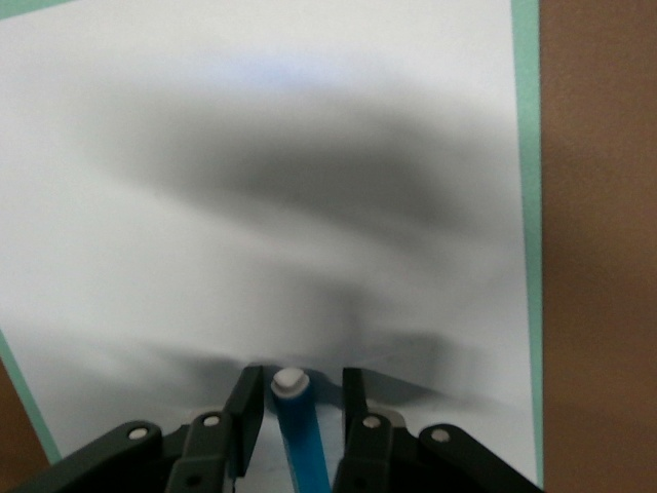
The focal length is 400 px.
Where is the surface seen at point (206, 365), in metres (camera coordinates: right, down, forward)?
(-0.051, 0.048, 0.162)

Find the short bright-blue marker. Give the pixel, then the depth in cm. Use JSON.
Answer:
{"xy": [304, 443], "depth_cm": 15.3}

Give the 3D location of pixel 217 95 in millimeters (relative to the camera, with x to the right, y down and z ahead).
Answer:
(-38, -51, 131)

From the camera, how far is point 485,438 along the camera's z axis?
0.164m

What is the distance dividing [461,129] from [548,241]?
5.1cm

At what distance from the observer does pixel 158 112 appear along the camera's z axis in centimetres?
13.4

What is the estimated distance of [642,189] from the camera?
0.132 metres

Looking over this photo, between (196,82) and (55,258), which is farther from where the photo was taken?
(55,258)

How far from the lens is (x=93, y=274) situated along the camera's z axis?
154 mm

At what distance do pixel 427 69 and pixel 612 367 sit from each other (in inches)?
5.18

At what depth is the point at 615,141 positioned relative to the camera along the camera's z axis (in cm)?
12.8

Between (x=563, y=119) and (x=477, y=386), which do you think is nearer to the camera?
(x=563, y=119)

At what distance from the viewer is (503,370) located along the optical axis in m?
0.154

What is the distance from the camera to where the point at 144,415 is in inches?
6.79

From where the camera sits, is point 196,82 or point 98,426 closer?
point 196,82

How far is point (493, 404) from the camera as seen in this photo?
0.158m

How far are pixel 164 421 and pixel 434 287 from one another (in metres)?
0.130

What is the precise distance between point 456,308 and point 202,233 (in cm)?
9.8
